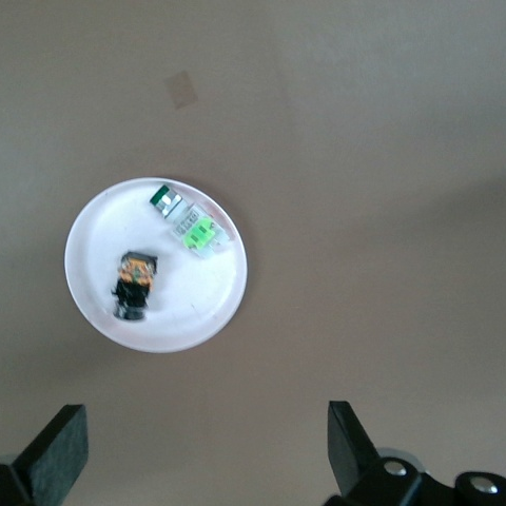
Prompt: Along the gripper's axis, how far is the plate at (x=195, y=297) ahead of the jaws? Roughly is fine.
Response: 28 cm.

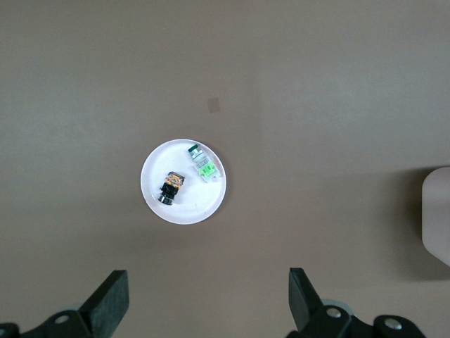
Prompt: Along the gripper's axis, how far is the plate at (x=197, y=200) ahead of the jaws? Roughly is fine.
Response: 44 cm.

